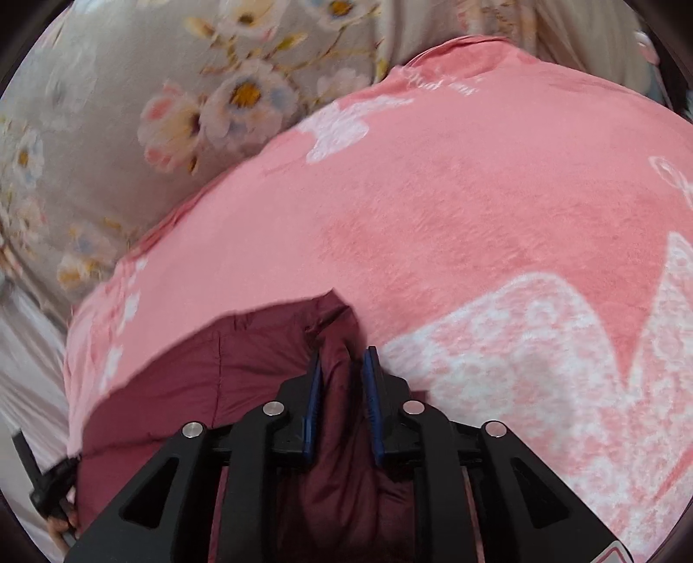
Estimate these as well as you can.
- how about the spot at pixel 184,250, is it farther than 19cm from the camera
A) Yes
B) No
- A) Yes
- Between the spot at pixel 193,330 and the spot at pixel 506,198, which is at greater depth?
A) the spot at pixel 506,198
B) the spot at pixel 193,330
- B) the spot at pixel 193,330
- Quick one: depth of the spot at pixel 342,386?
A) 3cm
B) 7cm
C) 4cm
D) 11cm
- D) 11cm
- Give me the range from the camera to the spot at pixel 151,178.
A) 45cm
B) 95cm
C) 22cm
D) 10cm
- A) 45cm
